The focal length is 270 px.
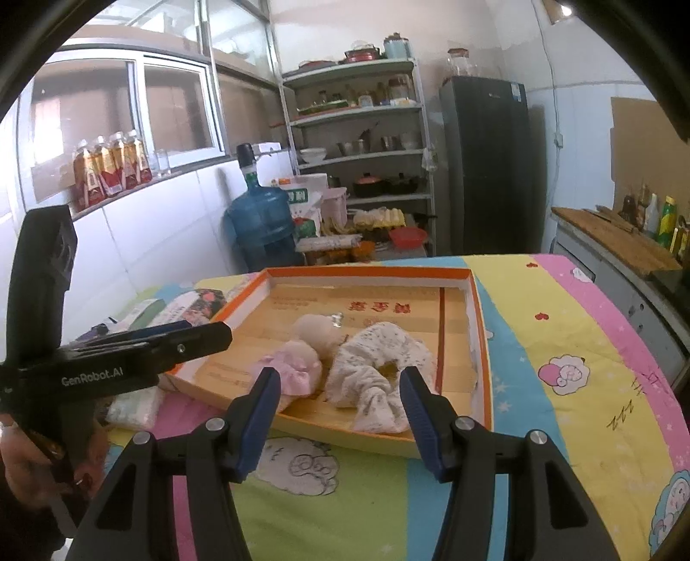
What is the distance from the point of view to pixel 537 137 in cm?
120.7

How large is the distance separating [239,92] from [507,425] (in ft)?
6.476

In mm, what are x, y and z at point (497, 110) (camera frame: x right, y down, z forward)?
(1023, -1251, 1169)

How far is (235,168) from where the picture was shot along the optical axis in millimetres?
1062

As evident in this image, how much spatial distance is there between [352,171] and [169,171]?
1631 millimetres

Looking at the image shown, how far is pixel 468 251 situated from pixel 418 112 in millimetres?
1182

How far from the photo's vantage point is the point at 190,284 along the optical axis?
0.510 meters

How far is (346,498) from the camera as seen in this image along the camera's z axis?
14.4 centimetres

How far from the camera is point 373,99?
1663 millimetres

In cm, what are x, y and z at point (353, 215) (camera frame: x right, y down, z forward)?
(6.9, -50.9, 151.3)

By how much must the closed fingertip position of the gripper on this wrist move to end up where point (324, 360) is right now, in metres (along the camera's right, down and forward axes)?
(-0.016, 0.015, 0.098)

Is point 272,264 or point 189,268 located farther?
point 272,264

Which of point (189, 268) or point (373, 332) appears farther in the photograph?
point (189, 268)

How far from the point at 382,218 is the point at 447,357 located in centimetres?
130.7

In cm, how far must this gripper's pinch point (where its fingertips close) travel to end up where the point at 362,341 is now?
8.7

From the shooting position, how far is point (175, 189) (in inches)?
27.50

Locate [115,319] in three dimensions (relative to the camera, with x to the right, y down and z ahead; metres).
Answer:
(-0.547, 0.044, 0.465)

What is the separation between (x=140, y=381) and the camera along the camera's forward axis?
0.089 m

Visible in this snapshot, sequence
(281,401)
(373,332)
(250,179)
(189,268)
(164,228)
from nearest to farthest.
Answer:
1. (281,401)
2. (373,332)
3. (164,228)
4. (189,268)
5. (250,179)

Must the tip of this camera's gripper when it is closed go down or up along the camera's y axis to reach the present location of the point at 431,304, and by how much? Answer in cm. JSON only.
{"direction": "up", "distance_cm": 3.3}

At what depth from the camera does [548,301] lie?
0.873ft

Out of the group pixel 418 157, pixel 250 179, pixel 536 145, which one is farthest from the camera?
pixel 418 157

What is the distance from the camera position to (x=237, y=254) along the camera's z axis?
1095mm

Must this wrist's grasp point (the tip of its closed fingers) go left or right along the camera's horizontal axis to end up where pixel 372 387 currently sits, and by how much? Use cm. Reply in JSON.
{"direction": "right", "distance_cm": 2.1}

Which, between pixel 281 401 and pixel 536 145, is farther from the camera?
pixel 536 145

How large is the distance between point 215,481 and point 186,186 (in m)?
0.981

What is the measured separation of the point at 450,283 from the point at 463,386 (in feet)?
0.506
